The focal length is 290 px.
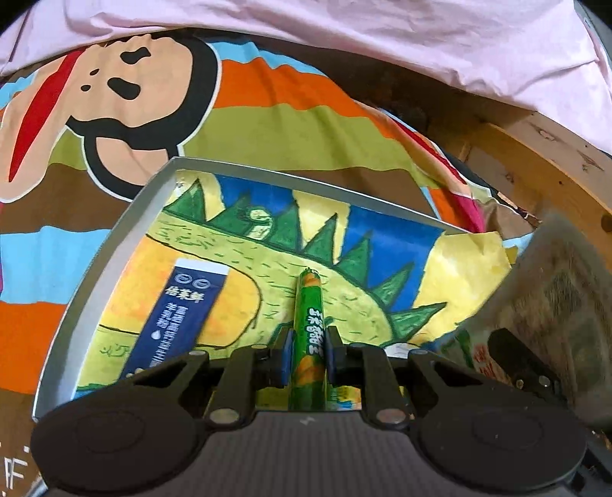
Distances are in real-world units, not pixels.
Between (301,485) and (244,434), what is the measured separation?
18 millimetres

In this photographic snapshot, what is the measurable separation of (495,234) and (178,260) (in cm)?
30.2

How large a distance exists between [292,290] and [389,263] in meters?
0.10

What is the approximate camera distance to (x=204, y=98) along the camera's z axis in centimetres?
26.3

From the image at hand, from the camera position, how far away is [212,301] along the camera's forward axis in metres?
0.19

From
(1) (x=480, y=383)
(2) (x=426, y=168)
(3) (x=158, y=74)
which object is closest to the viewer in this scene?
(1) (x=480, y=383)

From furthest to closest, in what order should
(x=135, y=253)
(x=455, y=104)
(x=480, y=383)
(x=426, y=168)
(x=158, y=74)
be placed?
(x=455, y=104), (x=426, y=168), (x=158, y=74), (x=135, y=253), (x=480, y=383)

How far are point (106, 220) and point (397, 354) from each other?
26.2 centimetres

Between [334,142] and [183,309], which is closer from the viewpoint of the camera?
[183,309]

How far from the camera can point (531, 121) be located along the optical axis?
13.03 inches

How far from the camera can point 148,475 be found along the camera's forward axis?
0.04 m

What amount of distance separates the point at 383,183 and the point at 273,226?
4.83 inches

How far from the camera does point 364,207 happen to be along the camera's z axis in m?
0.26

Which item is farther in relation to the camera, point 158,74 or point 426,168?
point 426,168

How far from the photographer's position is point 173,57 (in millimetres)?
258

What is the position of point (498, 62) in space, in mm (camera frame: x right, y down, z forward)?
(312, -333, 294)

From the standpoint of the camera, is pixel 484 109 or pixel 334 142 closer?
pixel 334 142

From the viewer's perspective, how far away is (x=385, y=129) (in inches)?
13.53

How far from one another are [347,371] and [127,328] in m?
0.16

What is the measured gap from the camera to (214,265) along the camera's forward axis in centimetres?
21.6

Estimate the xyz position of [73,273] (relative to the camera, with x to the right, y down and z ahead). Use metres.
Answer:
(-0.184, 0.006, 0.165)

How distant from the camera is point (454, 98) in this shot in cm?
45.4

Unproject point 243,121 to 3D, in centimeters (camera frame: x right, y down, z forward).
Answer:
(-6.8, -15.2, 26.6)
